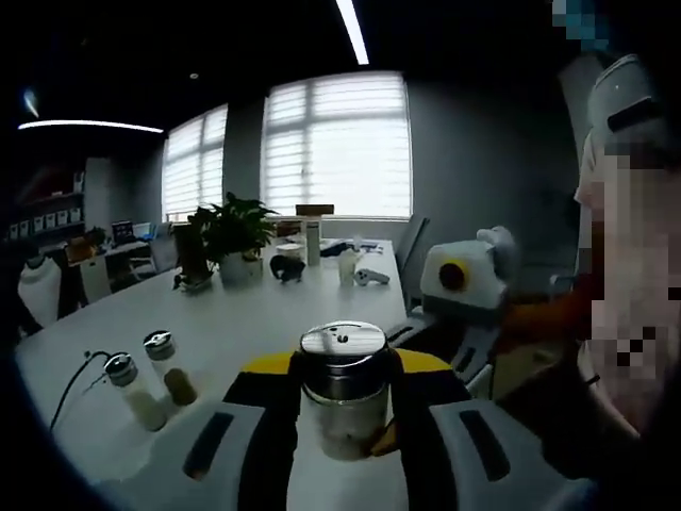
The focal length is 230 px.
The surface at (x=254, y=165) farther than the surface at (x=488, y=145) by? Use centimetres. 62 cm
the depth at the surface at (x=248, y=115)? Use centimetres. 229 cm
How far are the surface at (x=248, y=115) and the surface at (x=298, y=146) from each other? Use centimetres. 91 cm
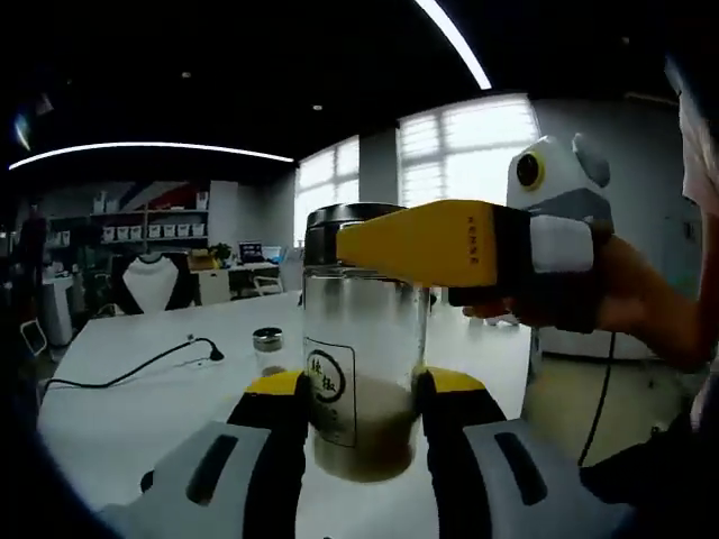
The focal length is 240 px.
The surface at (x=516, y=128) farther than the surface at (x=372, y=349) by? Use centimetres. 164 cm
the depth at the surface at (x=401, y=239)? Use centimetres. 6 cm
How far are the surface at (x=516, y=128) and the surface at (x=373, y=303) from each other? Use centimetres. 262 cm
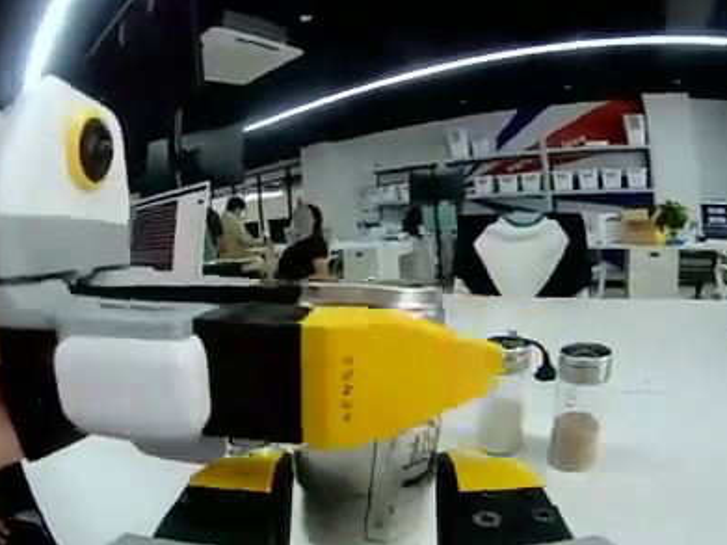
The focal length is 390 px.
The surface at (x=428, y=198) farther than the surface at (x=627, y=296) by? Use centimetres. 156 cm
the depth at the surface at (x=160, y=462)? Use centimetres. 38 cm
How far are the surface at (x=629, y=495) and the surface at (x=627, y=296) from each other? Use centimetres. 272 cm
